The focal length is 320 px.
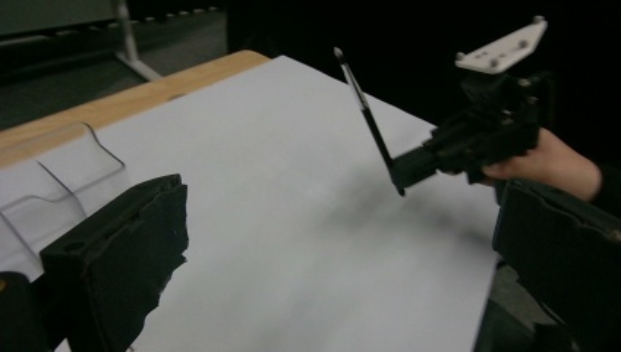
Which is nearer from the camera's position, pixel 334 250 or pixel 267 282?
pixel 267 282

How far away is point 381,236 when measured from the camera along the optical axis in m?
0.371

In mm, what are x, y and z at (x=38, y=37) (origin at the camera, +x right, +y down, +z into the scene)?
(-1497, -765, 1740)

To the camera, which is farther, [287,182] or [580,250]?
[287,182]

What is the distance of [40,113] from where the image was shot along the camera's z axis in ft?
4.415

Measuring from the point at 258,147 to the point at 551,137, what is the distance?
0.338 metres

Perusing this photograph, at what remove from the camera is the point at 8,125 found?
4.172 ft

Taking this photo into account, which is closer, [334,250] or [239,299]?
[239,299]

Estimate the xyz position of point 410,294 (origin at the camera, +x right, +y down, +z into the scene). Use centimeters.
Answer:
(10.3, 12.1, 32.5)

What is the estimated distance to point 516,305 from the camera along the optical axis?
99.9 cm

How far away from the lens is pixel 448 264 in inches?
14.15

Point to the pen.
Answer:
[366, 119]

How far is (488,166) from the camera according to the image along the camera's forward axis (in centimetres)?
29.6

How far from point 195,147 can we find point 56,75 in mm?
1637

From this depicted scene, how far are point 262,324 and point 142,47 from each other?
6.806 feet

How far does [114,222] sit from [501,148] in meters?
0.300

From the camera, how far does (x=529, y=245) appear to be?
0.253 ft

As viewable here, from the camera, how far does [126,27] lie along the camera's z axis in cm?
154.1
